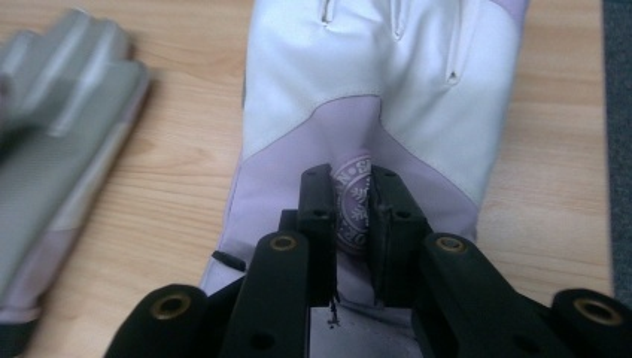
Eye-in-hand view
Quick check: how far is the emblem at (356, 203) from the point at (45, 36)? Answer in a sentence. The emblem at (356, 203) and the point at (45, 36) sit about 23.7 centimetres from each other.
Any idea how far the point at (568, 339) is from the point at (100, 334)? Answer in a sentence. The real-world distance between the point at (568, 339) and the point at (100, 334) is approximately 18.4 centimetres.
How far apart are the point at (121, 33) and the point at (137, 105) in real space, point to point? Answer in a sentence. The vector from the point at (121, 33) to the point at (137, 105) has a length of 5.5 centimetres.
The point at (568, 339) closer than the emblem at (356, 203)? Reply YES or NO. YES
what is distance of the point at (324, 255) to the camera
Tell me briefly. The depth of the point at (324, 255) is 7.6 centimetres.
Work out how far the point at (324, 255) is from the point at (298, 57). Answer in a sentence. The point at (298, 57) lies at a distance from the point at (324, 255) of about 6.4 centimetres.
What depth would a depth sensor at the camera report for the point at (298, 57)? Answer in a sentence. The camera sees the point at (298, 57) at a depth of 10.5 centimetres.
